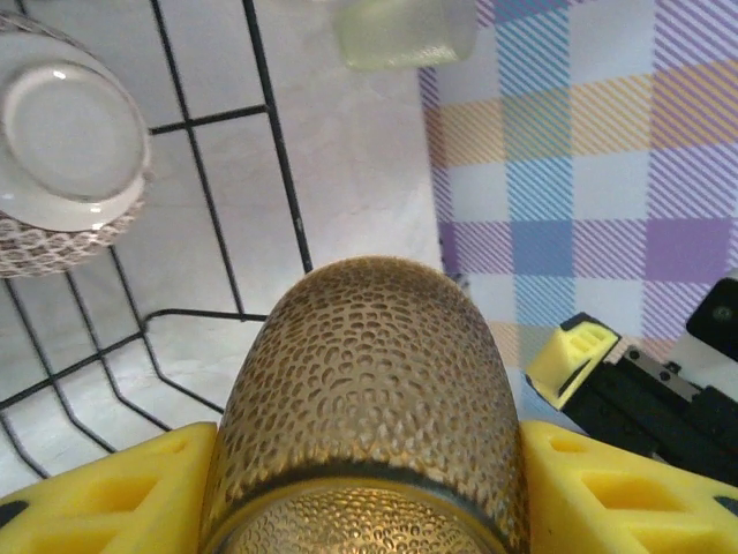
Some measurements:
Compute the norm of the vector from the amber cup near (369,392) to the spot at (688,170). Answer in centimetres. 61.8 centimetres.
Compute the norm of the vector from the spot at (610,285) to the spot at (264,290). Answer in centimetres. 50.7 centimetres.
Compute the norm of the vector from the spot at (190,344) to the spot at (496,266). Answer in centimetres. 52.3 centimetres.
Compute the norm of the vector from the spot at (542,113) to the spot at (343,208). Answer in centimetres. 32.4 centimetres.
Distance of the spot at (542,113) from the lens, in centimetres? 59.2 centimetres.
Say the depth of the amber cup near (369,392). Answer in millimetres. 76 millimetres.
